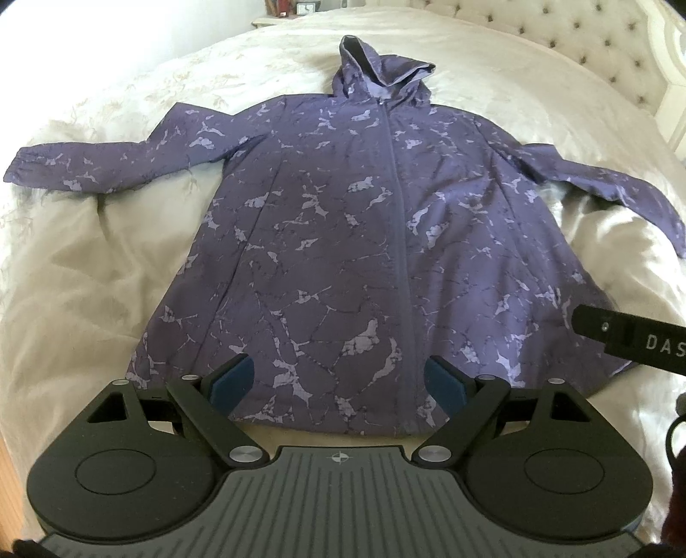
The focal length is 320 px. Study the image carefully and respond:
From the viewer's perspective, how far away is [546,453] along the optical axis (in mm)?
53

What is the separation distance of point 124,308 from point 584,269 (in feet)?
1.61

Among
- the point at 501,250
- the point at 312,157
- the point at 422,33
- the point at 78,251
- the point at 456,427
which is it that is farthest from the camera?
the point at 422,33

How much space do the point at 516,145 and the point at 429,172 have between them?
0.715 feet

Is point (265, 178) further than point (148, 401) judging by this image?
Yes

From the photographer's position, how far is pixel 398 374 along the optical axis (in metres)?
0.25

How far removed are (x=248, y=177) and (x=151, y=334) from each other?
22.3 centimetres

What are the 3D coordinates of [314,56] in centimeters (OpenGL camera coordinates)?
(-6.1, 57.7, -64.3)

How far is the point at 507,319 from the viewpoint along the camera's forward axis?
0.27m

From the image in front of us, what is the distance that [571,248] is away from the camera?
1.091ft

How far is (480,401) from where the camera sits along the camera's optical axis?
80mm

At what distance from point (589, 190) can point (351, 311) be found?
412mm

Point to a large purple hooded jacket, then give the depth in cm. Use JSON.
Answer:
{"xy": [343, 240], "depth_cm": 32.6}

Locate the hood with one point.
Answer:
[381,69]

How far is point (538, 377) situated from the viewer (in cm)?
24.6

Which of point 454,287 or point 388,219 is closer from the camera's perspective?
point 454,287

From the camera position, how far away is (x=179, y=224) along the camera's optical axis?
32.9 centimetres

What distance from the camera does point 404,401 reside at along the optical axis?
236 millimetres

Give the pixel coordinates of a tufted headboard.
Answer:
(600,38)

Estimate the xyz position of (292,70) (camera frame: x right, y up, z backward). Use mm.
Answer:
(-102, 487, -588)
